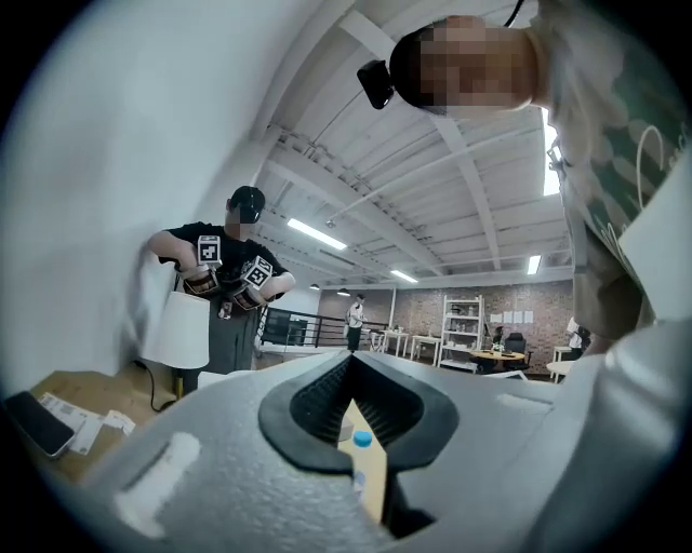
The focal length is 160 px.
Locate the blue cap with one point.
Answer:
(361, 441)

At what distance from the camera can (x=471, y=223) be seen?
2.39 metres

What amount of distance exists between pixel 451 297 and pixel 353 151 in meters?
4.58

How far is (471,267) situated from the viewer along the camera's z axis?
4.04 meters

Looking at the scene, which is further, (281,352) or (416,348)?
(416,348)

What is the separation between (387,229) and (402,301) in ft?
10.58

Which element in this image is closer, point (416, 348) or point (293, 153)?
point (293, 153)

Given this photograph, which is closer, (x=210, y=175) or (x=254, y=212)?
(x=254, y=212)

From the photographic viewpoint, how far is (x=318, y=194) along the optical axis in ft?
6.76

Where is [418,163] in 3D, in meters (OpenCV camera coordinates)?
(0.869, -1.352, 1.666)

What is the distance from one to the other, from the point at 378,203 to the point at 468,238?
6.585ft

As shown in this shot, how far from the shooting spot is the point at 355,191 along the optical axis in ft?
7.60

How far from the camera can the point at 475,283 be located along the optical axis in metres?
3.96

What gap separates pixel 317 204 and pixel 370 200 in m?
0.99

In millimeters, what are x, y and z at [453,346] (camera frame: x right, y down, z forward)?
(2824, 1911, 3697)

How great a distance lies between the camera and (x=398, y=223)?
9.866ft

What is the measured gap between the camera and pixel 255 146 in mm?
1228

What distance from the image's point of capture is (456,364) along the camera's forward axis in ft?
11.16
